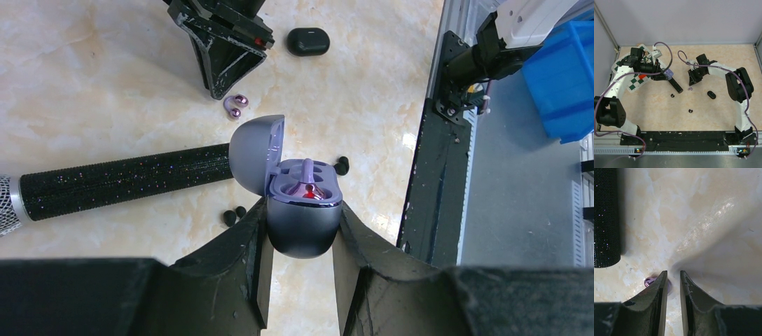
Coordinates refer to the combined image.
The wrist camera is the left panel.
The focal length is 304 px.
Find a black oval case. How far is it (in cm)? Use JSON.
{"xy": [307, 41], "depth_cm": 41.5}
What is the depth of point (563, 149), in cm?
72.4
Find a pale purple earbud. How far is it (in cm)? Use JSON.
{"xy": [307, 183], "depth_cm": 10.5}
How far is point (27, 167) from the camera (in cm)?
26.8
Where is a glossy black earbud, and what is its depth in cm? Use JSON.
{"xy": [342, 166], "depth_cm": 41.3}
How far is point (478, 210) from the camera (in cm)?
53.1
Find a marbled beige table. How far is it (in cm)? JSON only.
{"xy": [105, 84], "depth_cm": 31.0}
